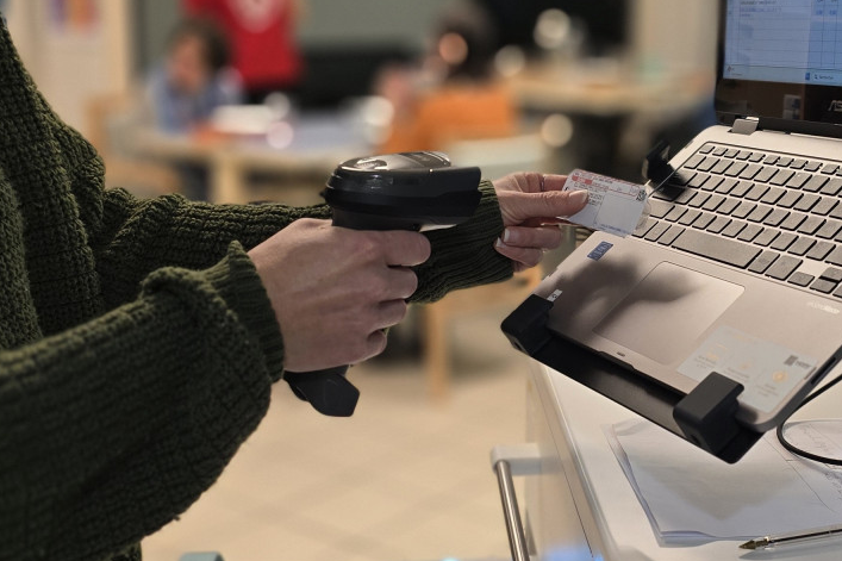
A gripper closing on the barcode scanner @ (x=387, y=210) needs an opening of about 0.08m.
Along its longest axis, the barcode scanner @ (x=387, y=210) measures 0.16m.
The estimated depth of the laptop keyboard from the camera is 0.98m.
